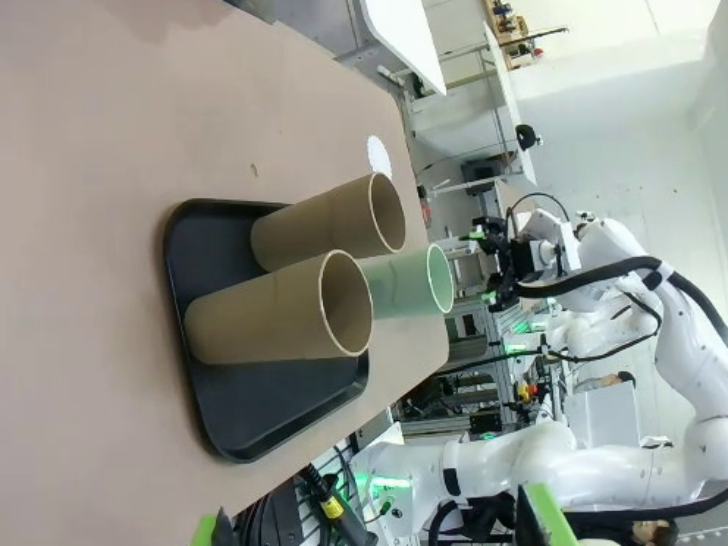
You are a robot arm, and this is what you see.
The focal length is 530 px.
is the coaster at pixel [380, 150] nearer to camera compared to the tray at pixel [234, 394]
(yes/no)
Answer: No
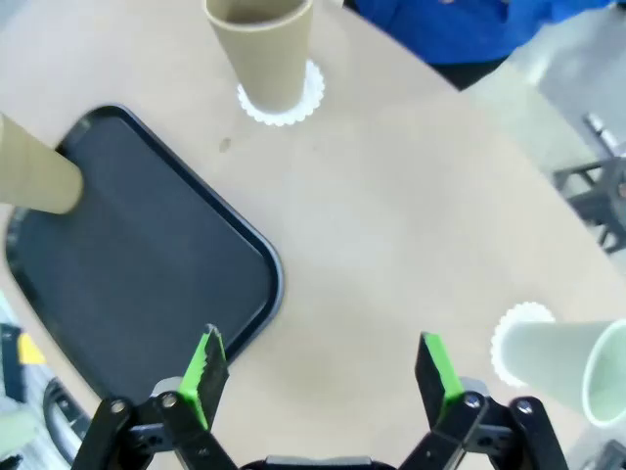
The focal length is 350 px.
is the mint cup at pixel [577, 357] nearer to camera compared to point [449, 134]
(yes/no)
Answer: Yes
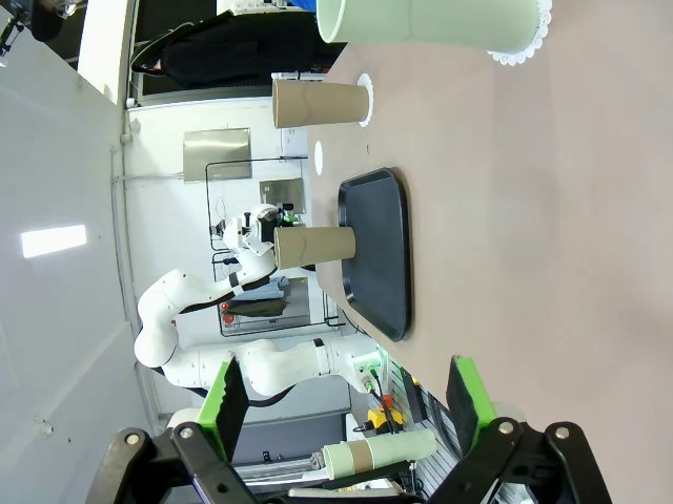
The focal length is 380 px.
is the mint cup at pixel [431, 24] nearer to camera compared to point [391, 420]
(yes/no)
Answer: Yes
